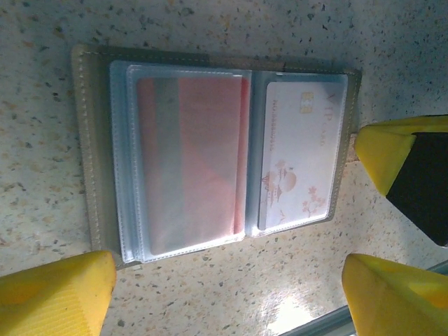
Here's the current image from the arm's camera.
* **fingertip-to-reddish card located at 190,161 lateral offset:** Left by 0.018m.
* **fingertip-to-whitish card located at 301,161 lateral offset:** Right by 0.043m.
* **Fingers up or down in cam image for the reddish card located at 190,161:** Up.
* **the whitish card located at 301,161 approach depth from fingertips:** 0.079m.
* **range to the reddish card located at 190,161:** 0.130m.
